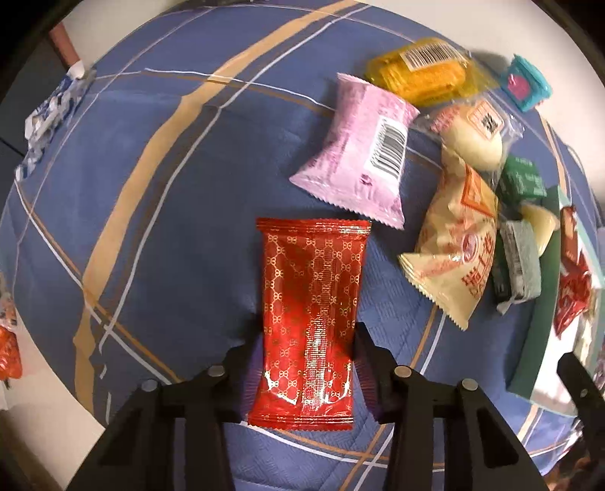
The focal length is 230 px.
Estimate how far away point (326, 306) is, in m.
0.110
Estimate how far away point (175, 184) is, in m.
0.129
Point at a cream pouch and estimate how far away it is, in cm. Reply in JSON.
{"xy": [459, 245], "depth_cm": 9.7}
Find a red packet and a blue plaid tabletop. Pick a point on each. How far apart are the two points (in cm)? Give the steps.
Red packet: at (312, 313), depth ≈ 11.0 cm
Blue plaid tabletop: at (151, 189), depth ≈ 12.8 cm
Difference across the image ≈ 13.3 cm
Depth difference = 12.8 − 11.0 = 1.8 cm
Total distance = √(difference across the image² + depth difference²) = √(13.3² + 1.8²) = 13.4 cm
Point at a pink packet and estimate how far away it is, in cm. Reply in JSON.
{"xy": [355, 151], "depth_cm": 10.4}
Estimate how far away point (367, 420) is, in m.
0.117
